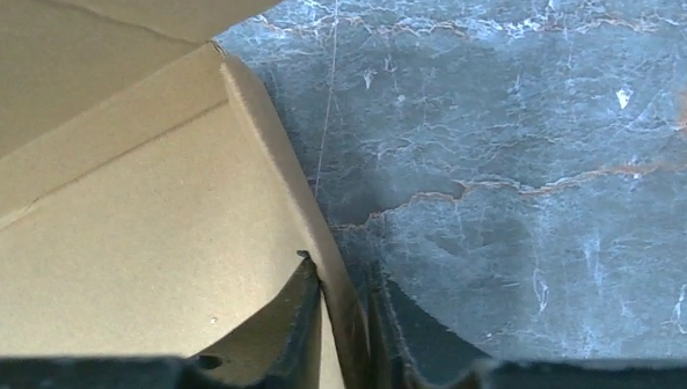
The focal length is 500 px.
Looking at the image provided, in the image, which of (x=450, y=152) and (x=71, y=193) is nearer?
(x=450, y=152)

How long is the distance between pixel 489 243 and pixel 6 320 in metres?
0.169

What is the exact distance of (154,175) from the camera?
16.4 centimetres

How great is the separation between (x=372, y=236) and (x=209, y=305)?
0.058m

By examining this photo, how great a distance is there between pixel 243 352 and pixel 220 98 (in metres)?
0.097

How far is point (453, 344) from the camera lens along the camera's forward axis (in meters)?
0.083

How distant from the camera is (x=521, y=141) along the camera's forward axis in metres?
0.145

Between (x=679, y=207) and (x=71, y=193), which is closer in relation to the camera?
(x=679, y=207)

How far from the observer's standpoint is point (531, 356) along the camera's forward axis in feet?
0.477

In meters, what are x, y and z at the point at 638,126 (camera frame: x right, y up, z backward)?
(0.083, 0.019, -0.139)

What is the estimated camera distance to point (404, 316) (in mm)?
97

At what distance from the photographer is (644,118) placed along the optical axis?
0.138m

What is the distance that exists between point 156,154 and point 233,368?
10.9cm

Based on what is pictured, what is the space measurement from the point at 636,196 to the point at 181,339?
0.482 feet

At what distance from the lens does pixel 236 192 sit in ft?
0.520

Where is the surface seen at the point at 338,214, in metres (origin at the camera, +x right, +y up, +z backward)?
(-0.001, -0.006, -0.156)

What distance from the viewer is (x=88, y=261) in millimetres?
170

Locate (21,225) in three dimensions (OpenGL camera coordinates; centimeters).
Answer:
(-11.2, -1.1, -17.4)

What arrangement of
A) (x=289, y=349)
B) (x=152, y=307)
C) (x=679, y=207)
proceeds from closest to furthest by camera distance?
(x=289, y=349) < (x=679, y=207) < (x=152, y=307)

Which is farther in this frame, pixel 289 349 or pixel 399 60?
pixel 399 60

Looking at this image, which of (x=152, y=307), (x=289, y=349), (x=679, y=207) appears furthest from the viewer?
(x=152, y=307)

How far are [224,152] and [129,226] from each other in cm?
4.2

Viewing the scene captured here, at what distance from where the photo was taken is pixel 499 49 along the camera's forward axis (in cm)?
14.5
